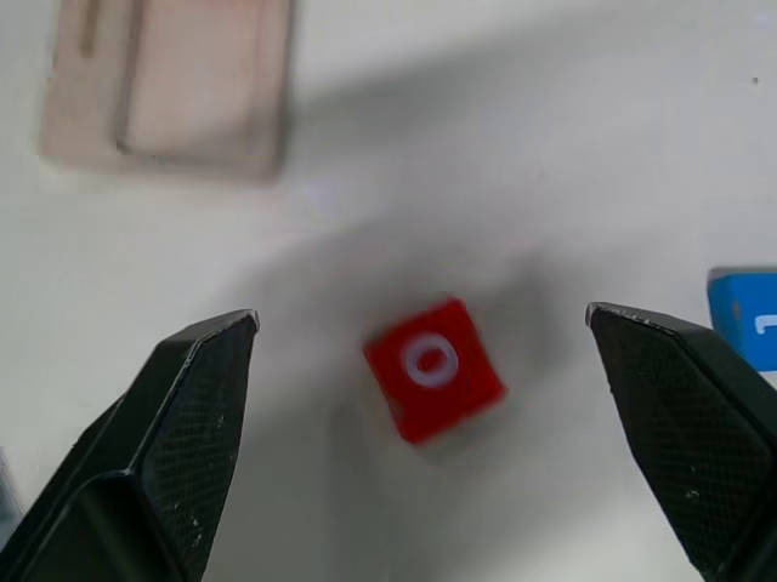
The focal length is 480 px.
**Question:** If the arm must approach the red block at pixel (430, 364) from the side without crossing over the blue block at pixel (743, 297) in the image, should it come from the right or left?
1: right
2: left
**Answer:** 2

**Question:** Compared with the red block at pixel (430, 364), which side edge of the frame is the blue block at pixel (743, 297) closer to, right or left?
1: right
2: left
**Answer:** 1

